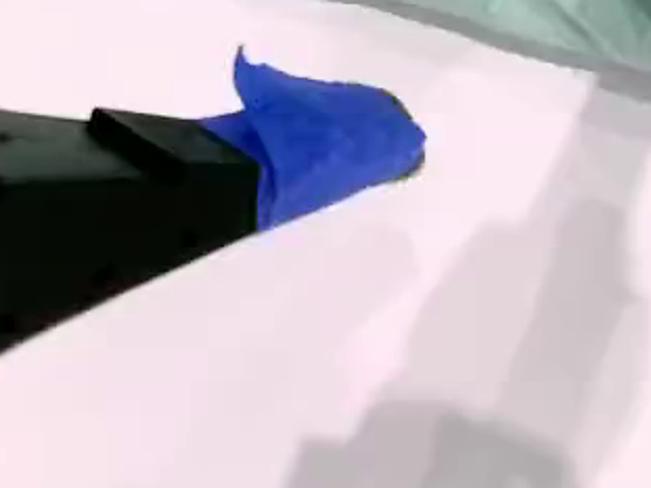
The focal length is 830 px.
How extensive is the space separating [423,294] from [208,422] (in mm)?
57

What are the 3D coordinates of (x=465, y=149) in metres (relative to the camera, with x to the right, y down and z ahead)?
(0.029, -0.019, 0.165)

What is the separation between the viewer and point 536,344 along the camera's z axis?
150 millimetres

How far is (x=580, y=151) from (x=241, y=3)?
0.096 meters

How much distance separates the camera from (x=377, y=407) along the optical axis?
0.542 feet

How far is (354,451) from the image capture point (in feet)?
0.545

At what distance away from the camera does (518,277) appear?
0.155m

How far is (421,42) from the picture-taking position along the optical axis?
17.5 centimetres

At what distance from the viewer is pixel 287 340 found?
7.08 inches

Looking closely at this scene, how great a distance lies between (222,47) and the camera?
0.671ft

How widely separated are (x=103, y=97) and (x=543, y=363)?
0.136 m

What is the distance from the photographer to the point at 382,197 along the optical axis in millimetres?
174

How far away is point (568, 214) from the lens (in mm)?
151

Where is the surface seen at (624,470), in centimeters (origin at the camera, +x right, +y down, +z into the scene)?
(5.1, 3.9, 13.8)

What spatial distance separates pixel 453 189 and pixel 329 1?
0.057 m

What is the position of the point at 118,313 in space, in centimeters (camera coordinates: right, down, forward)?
(-4.8, 1.6, 20.6)

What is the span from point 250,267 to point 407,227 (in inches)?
1.54

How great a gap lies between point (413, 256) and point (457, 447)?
38 millimetres
